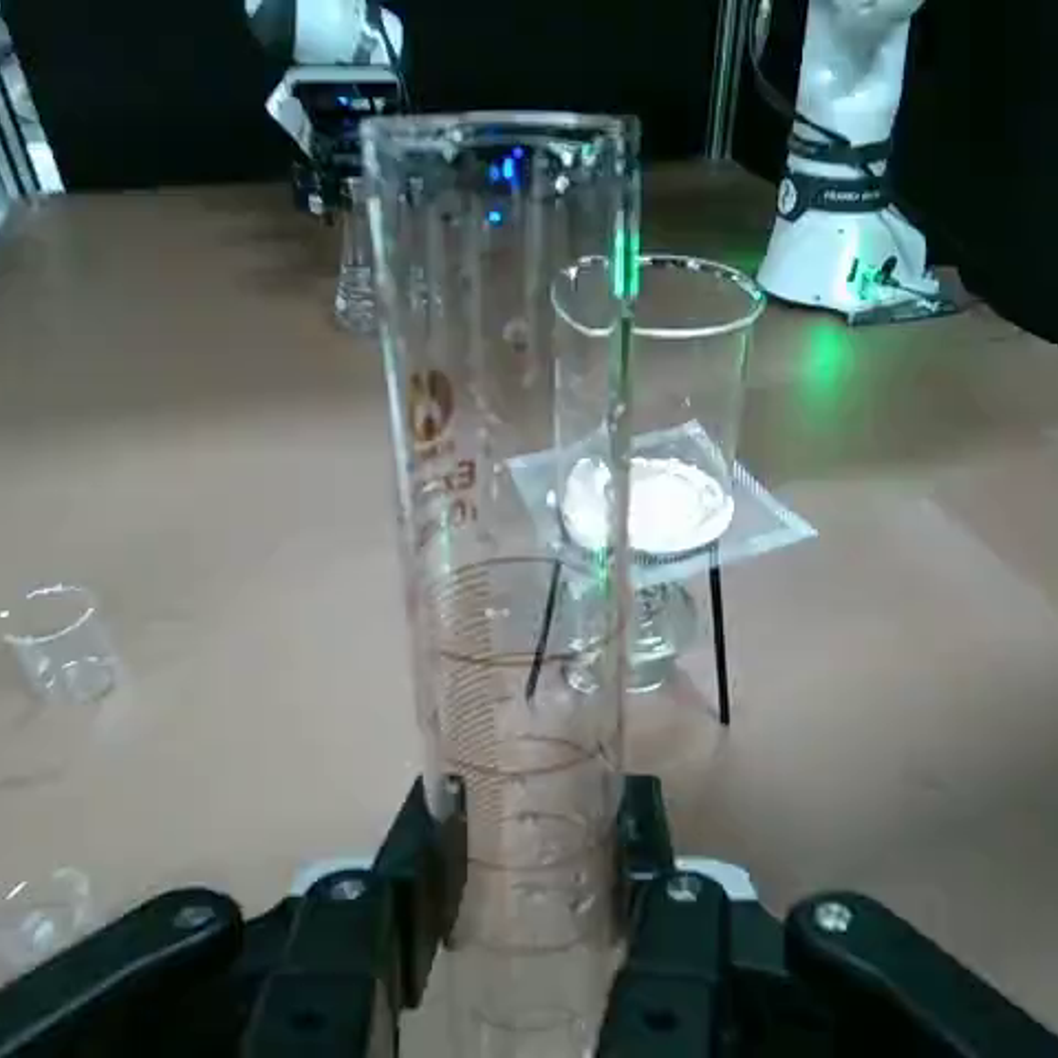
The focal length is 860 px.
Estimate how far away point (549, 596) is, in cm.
10.9
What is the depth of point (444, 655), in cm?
11.2
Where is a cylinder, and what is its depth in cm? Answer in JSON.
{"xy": [486, 203], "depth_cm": 9.1}
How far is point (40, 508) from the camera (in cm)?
66.7
